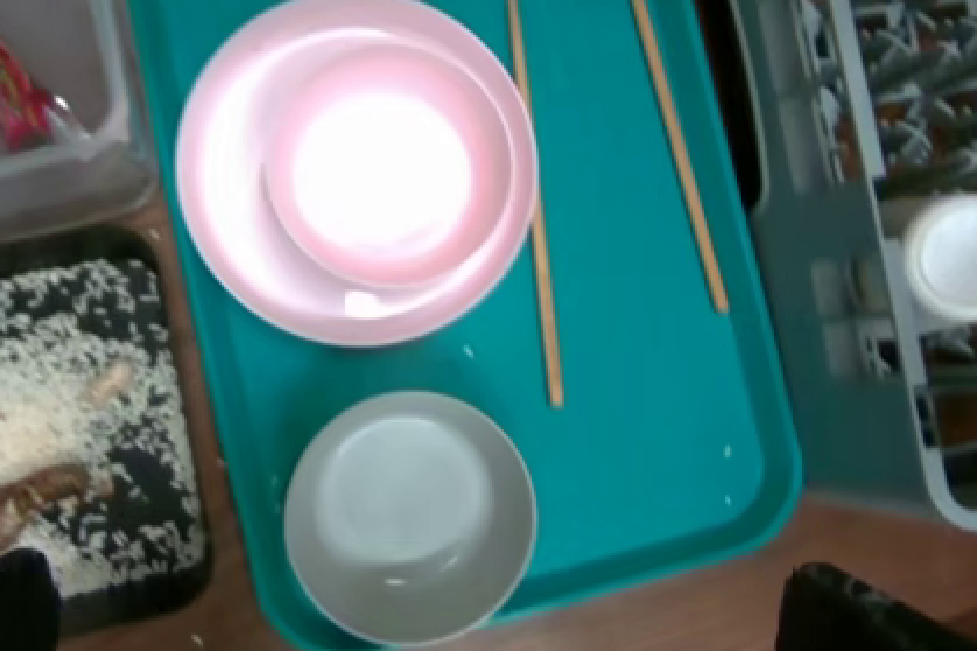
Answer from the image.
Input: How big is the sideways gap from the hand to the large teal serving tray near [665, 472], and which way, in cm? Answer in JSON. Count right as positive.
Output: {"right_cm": 13.5}
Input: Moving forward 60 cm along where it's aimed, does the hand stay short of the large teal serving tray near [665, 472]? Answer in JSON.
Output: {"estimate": false}
